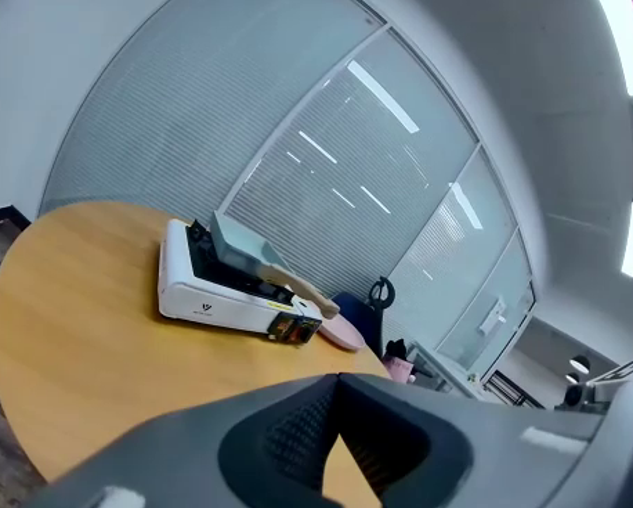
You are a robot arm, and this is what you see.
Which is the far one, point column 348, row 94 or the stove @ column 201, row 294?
Point column 348, row 94, it's more distant.
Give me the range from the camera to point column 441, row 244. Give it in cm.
I'd estimate 137.9 centimeters.
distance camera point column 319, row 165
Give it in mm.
That's 1057 millimeters.
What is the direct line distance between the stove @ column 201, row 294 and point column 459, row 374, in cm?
Best guess: 192.6 centimeters.
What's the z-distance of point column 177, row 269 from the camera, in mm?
272 millimeters.
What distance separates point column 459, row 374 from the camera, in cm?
It's about 130.7 centimeters away.
